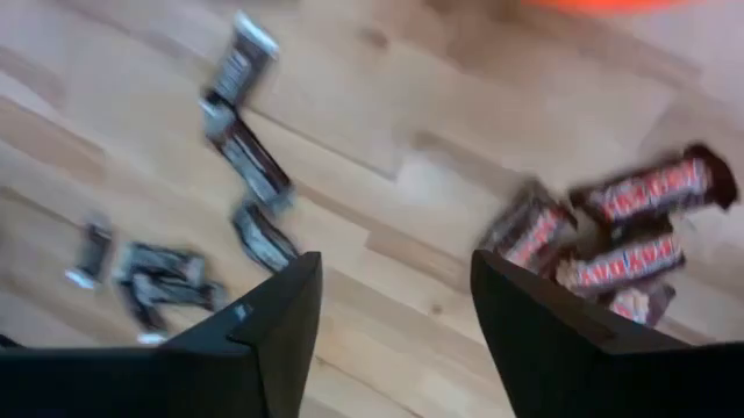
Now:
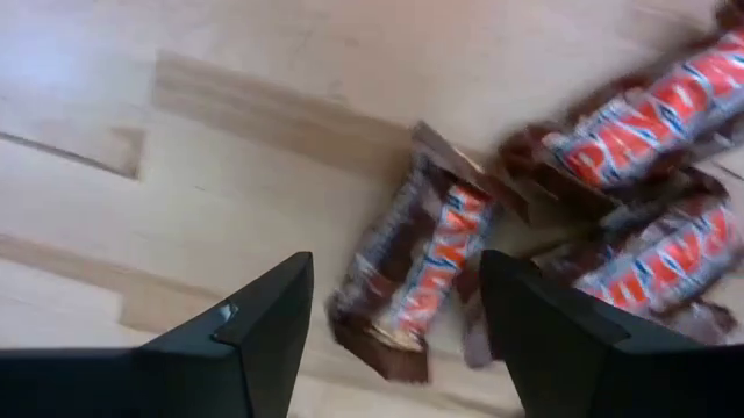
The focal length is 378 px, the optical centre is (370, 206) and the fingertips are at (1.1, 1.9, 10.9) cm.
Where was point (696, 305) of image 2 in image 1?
[653, 282]
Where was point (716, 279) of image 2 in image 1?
[663, 270]
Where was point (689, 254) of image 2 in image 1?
[649, 255]
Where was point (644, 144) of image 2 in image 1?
[634, 203]
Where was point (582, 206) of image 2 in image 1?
[603, 226]
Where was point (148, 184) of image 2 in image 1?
[400, 184]
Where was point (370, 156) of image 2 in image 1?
[508, 187]
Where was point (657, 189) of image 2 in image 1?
[641, 224]
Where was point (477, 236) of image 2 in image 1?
[551, 232]
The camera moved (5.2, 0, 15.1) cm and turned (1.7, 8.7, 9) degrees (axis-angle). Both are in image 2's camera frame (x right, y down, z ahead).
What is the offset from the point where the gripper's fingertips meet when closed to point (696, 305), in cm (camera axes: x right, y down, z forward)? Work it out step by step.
In image 1: (653, 282)
Lens distortion: small
With the camera's turn undone = (653, 282) rotated by (-1.7, -8.7, -9) degrees = (581, 249)
Shift in x = 581 - 696 = -115 px
Pixels from centre = 581 - 370 = 211 px
Depth = (focal length · move right - pixels from centre · move ahead) / shift = (378 · 5.2 - 211 · 15.1) / (-115) = (1965.6 - 3186.1) / (-115) = -1220.5 / (-115) = 10.6 cm
Right of the camera ≈ 9.3 cm
Down from the camera ≈ 2.9 cm
From the fingertips = (right, down, depth) - fingertips = (9.3, 2.9, 10.6) - (1.1, 1.9, 10.9) = (8.2, 1.0, -0.3) cm
Between the fingers? no
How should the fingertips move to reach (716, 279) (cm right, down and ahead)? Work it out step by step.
In image 1: (663, 270)
Lens distortion: small
With the camera's turn undone = (663, 270) rotated by (-1.7, -8.7, -9) degrees = (588, 237)
Shift in x = 588 - 716 = -128 px
Pixels from centre = 588 - 370 = 218 px
Depth = (focal length · move right - pixels from centre · move ahead) / shift = (378 · 5.2 - 218 · 15.1) / (-128) = (1965.6 - 3291.8) / (-128) = -1326.2 / (-128) = 10.4 cm
Right of the camera ≈ 9.7 cm
Down from the camera ≈ 2.0 cm
From the fingertips = (right, down, depth) - fingertips = (9.7, 2.0, 10.4) - (1.1, 1.9, 10.9) = (8.6, 0.1, -0.5) cm
Between the fingers? no
